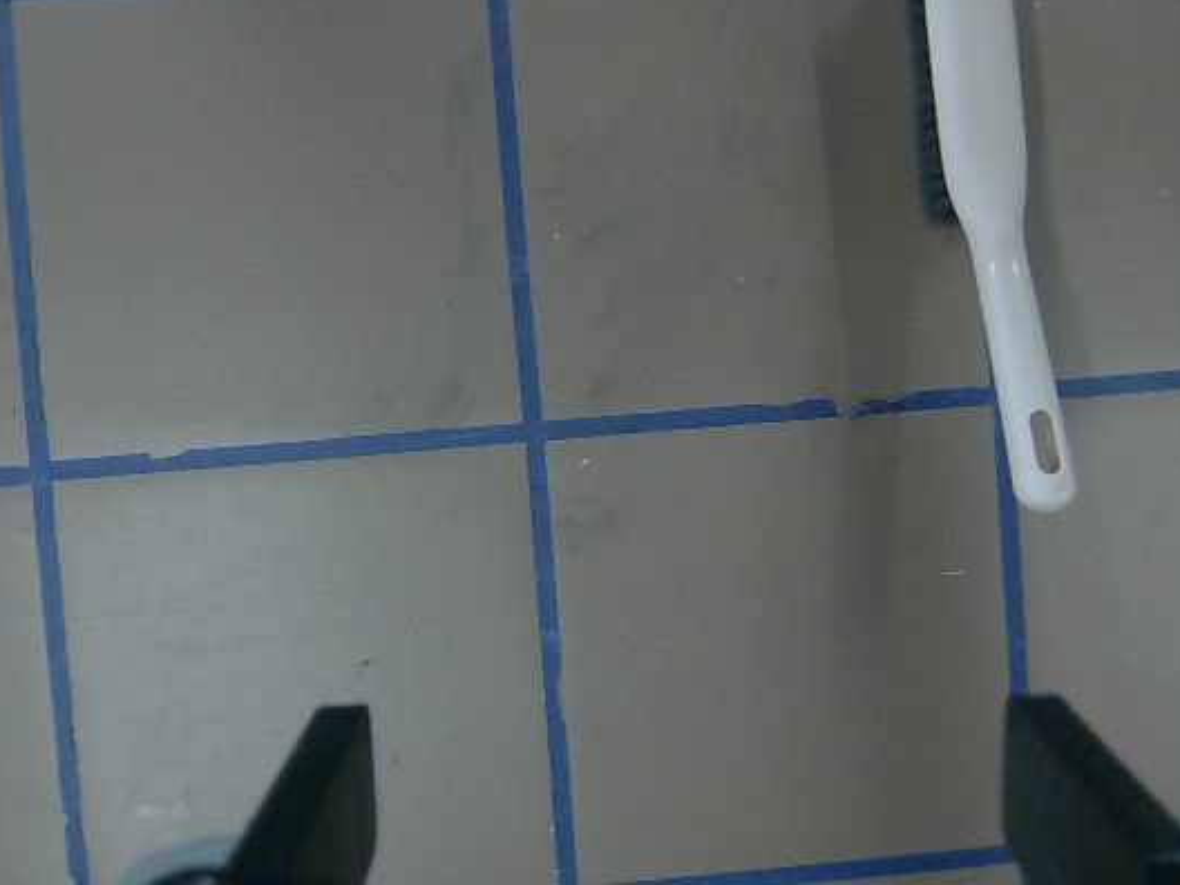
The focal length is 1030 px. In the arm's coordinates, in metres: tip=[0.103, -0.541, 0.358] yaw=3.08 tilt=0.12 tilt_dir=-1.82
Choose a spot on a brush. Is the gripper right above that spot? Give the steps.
Brush: at (971, 124)
Where the gripper would land: (616, 484)
Error right in the image ~ 0.162 m
Error up in the image ~ 0.167 m
Image right, in the arm's axes = (cos(yaw), sin(yaw)) = (cos(3.08), sin(3.08)) = (-0.998, 0.062)
Image up, in the arm's axes = (-sin(yaw), cos(yaw)) = (-0.062, -0.998)
Move = error right * image right + error up * image up = 0.162 * (-0.998, 0.062) + 0.167 * (-0.062, -0.998) = (-0.172, -0.157) m
Target = tip + move = (0.103, -0.541) + (-0.172, -0.157) = (-0.069, -0.698) m
Length of the move = sqrt((-0.172)**2 + (-0.157)**2) = 0.233 m
Lined up (within 0.02 m)? 0.233 >= 0.02, so no
